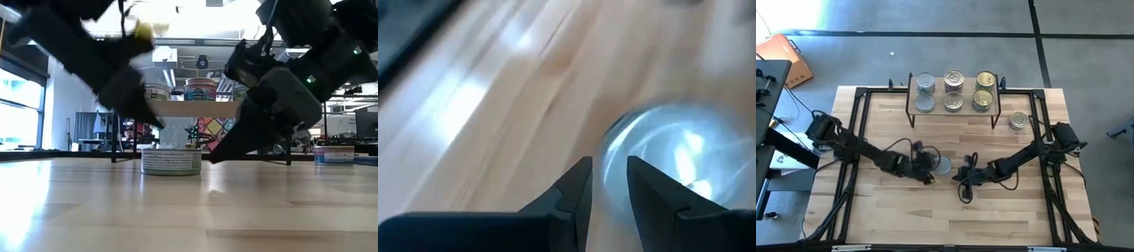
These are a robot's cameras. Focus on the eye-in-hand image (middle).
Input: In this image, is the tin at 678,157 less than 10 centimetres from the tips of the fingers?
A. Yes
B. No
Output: A
